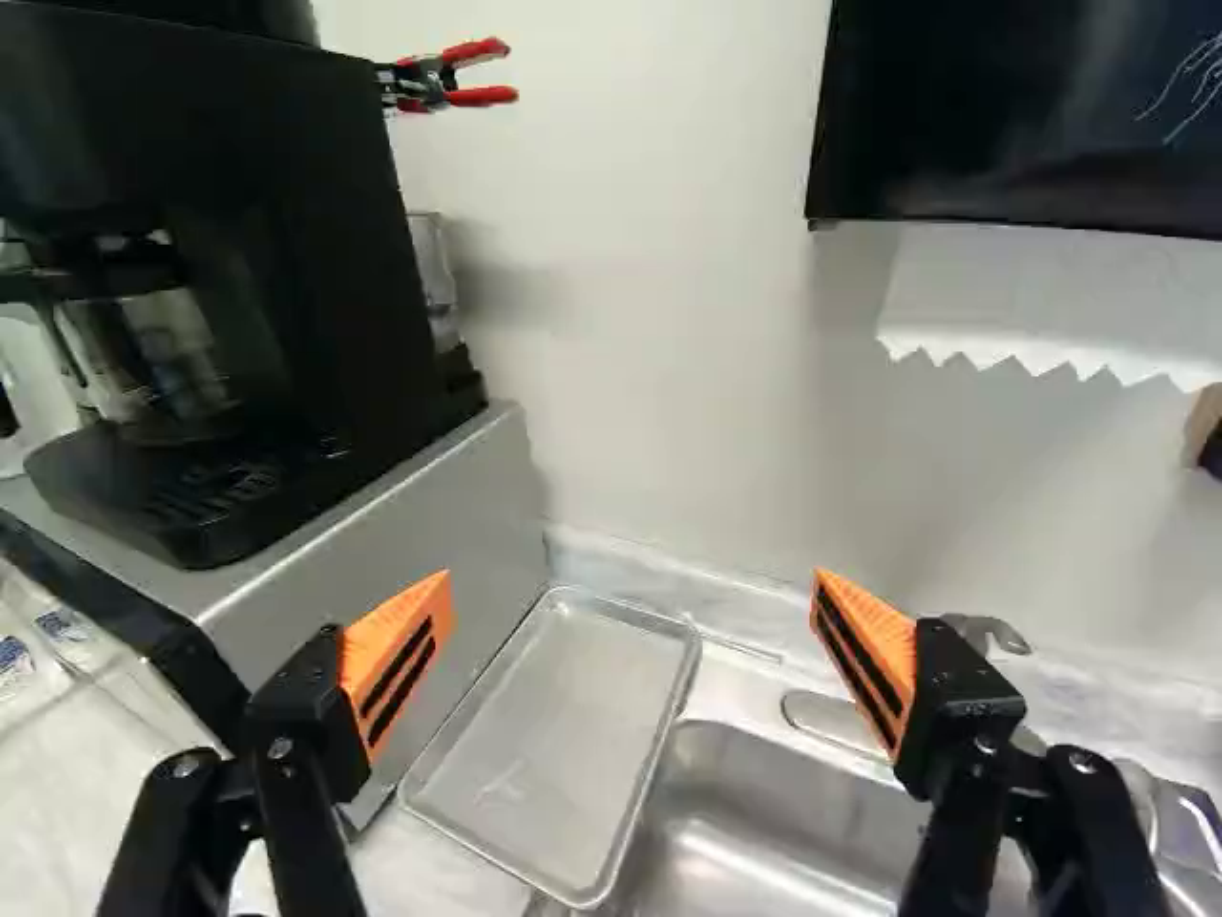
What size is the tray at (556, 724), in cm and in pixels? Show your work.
True size: about 23.2 cm
Endpoints: (480, 679), (649, 779)
Apparent size = sqrt((649 - 480)^2 + (779 - 679)^2) = 196 px
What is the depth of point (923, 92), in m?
0.175
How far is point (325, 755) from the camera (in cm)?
11.0
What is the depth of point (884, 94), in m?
0.181
